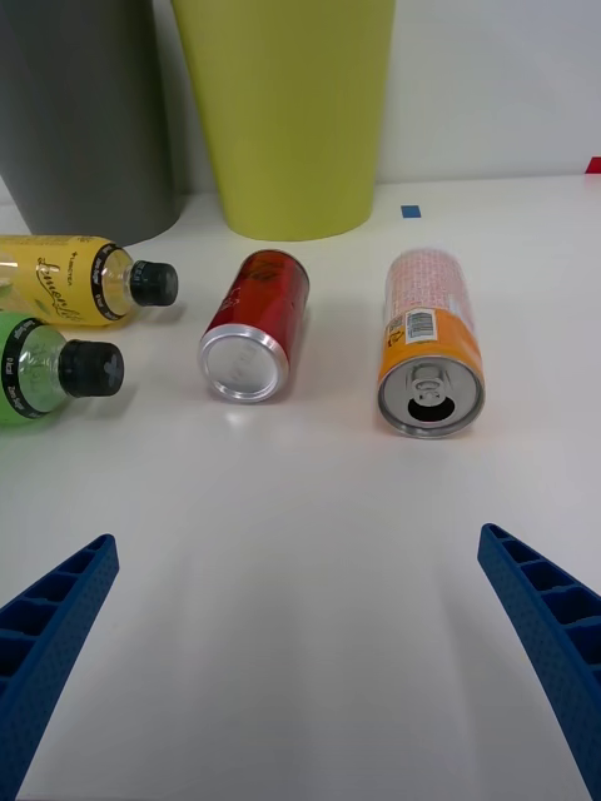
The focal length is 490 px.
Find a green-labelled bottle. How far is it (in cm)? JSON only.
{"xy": [38, 369], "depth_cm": 25.7}
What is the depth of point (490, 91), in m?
0.54
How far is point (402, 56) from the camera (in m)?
0.52
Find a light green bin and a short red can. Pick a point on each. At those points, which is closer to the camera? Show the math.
Light green bin: at (292, 107), depth ≈ 39.6 cm
Short red can: at (259, 323), depth ≈ 26.3 cm
Compare the depths: 26.3 < 39.6
Answer: short red can
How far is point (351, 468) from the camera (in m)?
0.25
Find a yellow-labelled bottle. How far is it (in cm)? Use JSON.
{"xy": [69, 278], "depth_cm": 32.8}
